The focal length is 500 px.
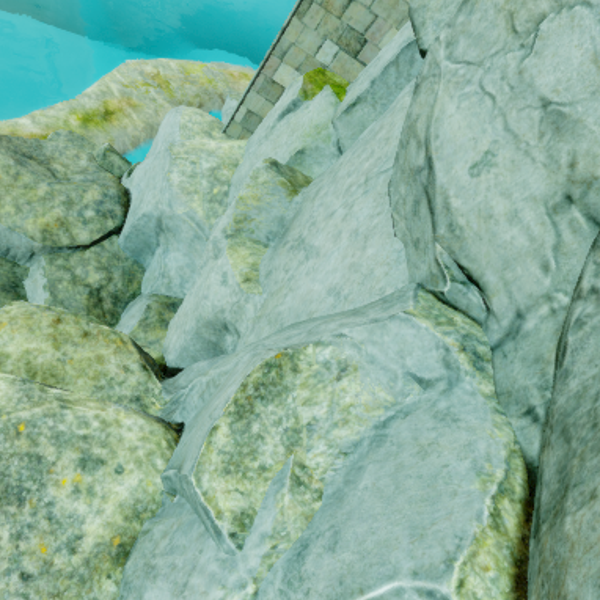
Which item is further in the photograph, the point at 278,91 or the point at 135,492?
the point at 278,91

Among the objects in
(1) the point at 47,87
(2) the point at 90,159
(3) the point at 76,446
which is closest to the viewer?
(3) the point at 76,446

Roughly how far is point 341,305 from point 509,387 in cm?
155

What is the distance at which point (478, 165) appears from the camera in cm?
295

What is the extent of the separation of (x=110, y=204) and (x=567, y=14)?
797 centimetres

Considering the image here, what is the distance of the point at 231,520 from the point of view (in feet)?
8.56

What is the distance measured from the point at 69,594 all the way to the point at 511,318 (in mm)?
2889

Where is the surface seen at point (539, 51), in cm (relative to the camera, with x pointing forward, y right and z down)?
(263, 121, -128)

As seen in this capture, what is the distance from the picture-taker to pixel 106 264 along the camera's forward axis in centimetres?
853

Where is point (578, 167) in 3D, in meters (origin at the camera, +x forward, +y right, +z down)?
(2.49, 1.29, -0.64)

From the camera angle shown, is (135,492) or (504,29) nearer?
(504,29)

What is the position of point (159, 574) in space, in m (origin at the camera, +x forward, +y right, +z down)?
(2.85, -0.80, 1.50)

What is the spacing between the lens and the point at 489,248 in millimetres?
2904

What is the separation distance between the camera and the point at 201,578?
261 cm

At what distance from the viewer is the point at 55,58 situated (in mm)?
18101

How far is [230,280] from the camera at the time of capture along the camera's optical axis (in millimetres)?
5505

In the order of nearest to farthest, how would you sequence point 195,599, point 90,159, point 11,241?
point 195,599, point 11,241, point 90,159

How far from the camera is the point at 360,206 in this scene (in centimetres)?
440

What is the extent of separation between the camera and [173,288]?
28.0ft

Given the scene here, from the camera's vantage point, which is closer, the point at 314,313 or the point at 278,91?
the point at 314,313

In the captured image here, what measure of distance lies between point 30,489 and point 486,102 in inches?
139

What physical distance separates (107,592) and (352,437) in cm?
172

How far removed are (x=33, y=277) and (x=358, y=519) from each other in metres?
7.43
